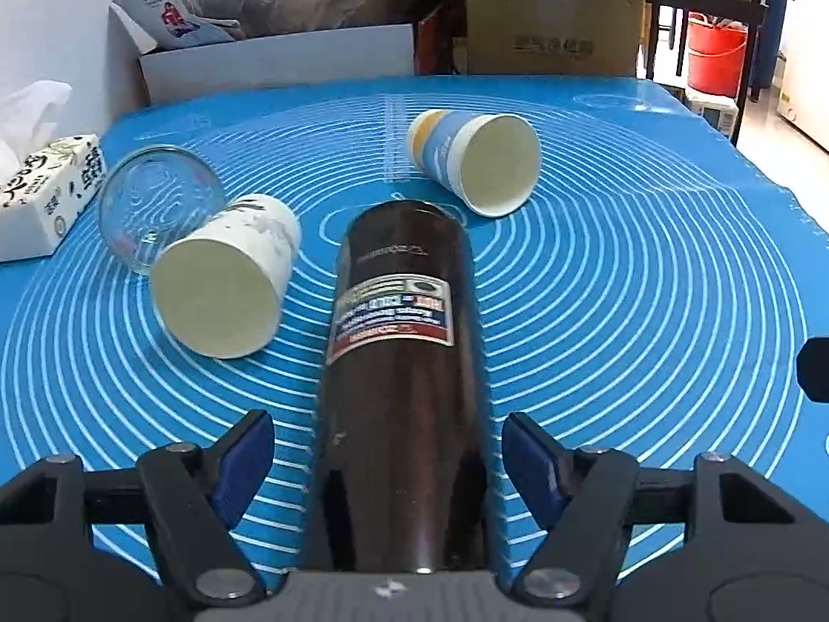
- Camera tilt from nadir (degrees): 50°
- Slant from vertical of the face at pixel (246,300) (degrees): 8°
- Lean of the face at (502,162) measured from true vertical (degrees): 3°
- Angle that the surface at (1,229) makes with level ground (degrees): 88°
